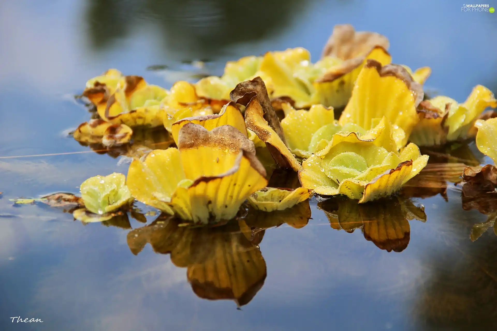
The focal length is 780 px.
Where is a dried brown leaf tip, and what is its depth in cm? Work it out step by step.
Position in the image: (264, 120)
Endpoints: (242, 82), (295, 170)
Size in pixels = √((295 - 242)² + (170 - 82)²) = 103 px
Real size ≈ 6.3 cm
Depth = focal length · real size / size in pixels = 780 · 6.3 / 103 = 47.7 cm
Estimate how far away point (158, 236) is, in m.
0.448
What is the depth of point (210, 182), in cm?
41.1
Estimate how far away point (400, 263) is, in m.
0.432
